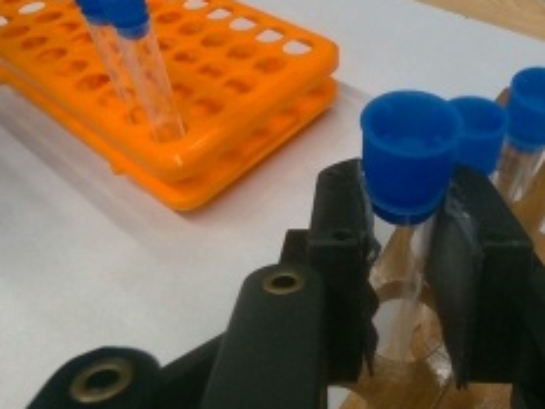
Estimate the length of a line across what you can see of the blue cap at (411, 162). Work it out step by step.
Physical span ≈ 2.2 cm
Edge pixels: (411, 92), (411, 223)
Span in the image = 223 - 92 = 131 px
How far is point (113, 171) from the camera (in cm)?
27.0
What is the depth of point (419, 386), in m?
0.096
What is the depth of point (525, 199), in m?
0.152
